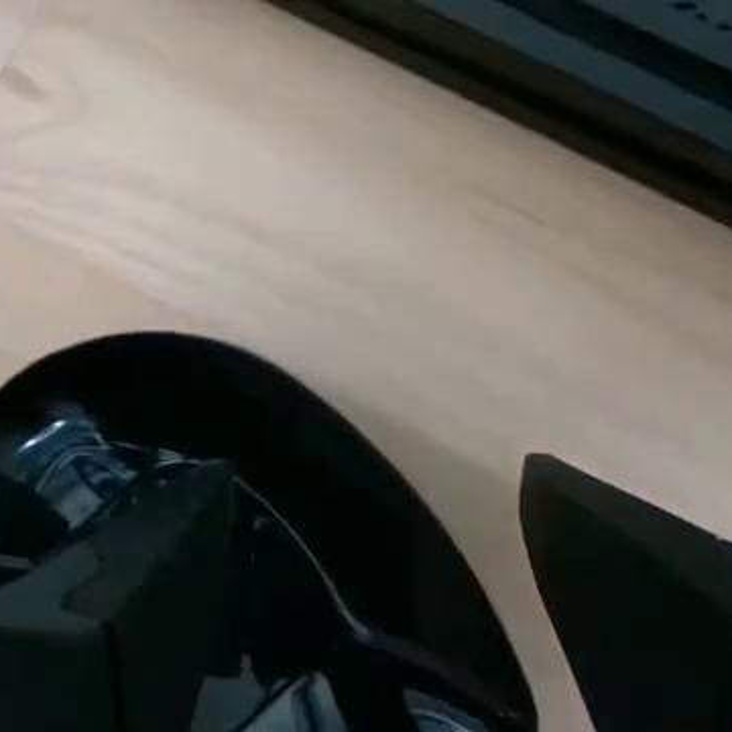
For the rounded black dish at pixel column 310, row 452, what's the left/right correction for the gripper (mm)?
10mm left
Guess how far the rounded black dish at pixel column 310, row 452 is from the lens.
(A) 75mm
(B) 119mm
(C) 300mm
(D) 189mm
B
